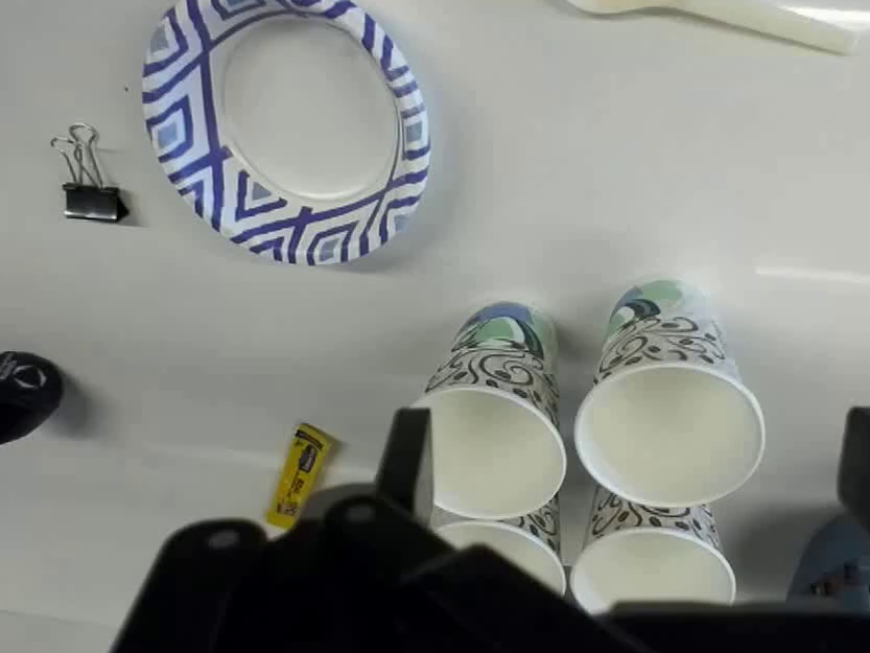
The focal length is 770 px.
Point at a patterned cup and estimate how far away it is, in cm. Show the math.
Pixel: (653, 560)
Opposite edges: (583, 551), (719, 541)
Size in pixels = √((719 − 583)² + (551 − 541)²) = 136 px
Real size ≈ 7.2 cm
Depth = focal length × real size / size in pixels = 770 × 7.2 / 136 = 40.8 cm
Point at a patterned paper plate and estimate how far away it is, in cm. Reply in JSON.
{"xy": [296, 229], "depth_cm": 43.5}
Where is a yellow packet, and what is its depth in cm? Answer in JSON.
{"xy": [313, 443], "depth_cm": 54.2}
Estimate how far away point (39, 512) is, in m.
0.644
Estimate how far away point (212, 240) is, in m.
0.473
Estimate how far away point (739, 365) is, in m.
0.465
